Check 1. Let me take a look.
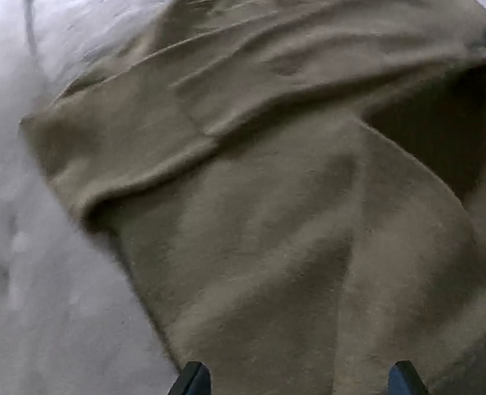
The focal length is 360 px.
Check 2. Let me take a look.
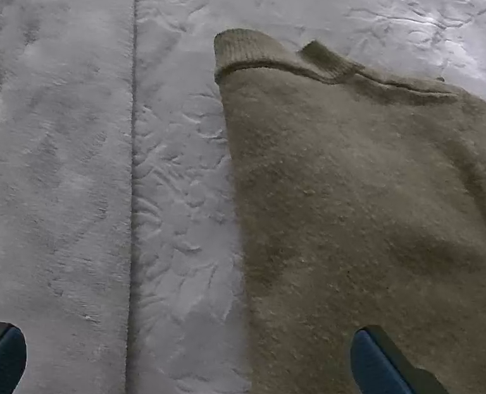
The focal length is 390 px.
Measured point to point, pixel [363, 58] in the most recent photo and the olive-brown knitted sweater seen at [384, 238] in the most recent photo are 13.6 centimeters apart.
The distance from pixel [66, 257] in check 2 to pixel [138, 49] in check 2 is 13.6 centimeters.
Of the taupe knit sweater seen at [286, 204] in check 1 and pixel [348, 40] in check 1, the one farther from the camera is pixel [348, 40] in check 1.
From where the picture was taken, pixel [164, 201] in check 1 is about 25.3 centimeters away.
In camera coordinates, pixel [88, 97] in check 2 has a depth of 21.2 centimeters.
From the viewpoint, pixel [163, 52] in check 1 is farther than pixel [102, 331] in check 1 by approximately 11.7 centimeters.
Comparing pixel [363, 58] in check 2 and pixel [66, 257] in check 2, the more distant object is pixel [363, 58] in check 2.
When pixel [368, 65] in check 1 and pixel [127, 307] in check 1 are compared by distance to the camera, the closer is pixel [127, 307] in check 1.
